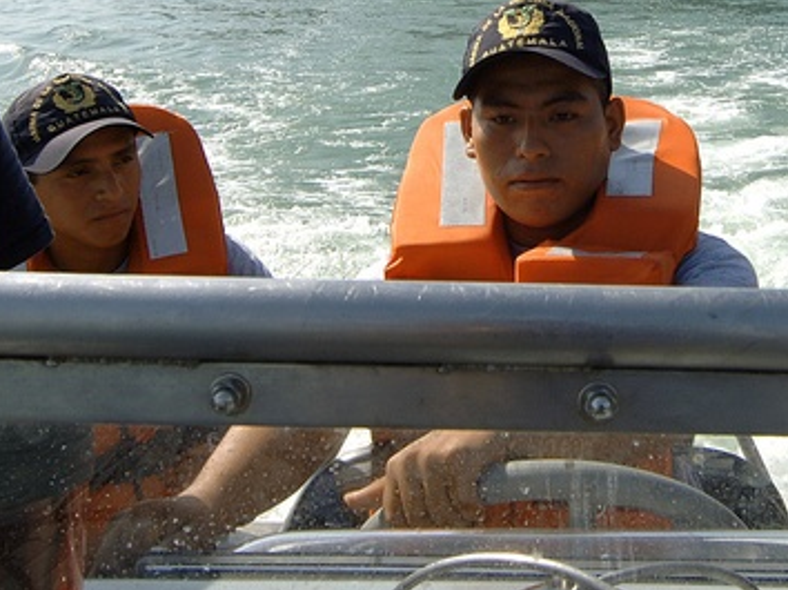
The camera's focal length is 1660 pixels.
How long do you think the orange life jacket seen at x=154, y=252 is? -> 2.0 feet
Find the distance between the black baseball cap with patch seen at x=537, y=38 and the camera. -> 6.2 feet
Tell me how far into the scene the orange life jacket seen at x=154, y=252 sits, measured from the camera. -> 7.5 feet
